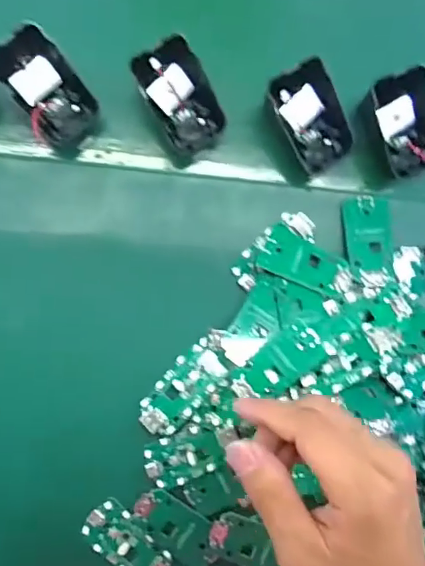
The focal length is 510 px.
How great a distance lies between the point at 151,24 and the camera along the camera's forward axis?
3.346 feet

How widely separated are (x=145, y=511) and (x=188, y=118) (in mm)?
267

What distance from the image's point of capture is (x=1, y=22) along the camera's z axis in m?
1.033

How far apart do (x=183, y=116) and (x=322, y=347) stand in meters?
0.183

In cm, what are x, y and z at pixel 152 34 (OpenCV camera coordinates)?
(-12.1, -50.2, 103.2)

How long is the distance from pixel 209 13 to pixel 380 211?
2.590ft

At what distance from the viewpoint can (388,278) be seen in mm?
346

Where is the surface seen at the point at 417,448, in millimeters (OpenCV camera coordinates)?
(131, 106, 325)

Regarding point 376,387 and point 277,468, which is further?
point 376,387

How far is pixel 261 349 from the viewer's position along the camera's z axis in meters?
0.334

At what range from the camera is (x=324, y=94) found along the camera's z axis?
35.1 centimetres

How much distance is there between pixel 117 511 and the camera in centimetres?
33.2

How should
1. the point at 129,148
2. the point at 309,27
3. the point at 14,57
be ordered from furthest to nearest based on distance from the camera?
the point at 309,27 → the point at 129,148 → the point at 14,57

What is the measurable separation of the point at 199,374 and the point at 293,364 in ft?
0.203

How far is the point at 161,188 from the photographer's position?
34.4 cm

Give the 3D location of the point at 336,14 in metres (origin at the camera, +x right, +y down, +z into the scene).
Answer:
(0.216, -0.469, 0.898)

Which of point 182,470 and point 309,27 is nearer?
point 182,470

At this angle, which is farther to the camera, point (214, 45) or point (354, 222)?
point (214, 45)

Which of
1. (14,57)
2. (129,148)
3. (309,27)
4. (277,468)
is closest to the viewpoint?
(277,468)

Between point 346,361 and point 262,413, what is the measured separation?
0.104 metres

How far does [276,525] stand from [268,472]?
0.024 meters

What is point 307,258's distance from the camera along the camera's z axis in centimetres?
34.7

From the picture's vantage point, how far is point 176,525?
332 mm
